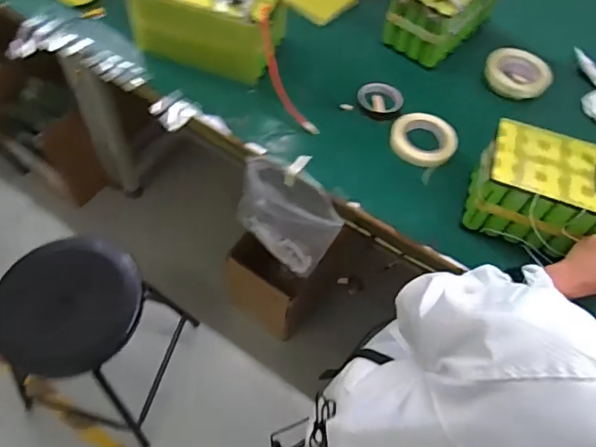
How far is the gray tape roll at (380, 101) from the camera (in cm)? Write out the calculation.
Endpoints: (356, 101), (403, 101)
Physical size ≈ 9.4 cm
Size in the image = 403 - 356 = 47 px
Focal length ≈ 490 px
Depth = focal length * physical size / size in the image = 490 * 9.4 / 47 = 98.0 cm
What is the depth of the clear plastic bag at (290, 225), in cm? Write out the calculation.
Endpoints: (245, 165), (334, 240)
Physical size ≈ 23.4 cm
Size in the image = sqrt((334 - 245)^2 + (240 - 165)^2) = 116 px
Depth = focal length * physical size / size in the image = 490 * 23.4 / 116 = 98.8 cm
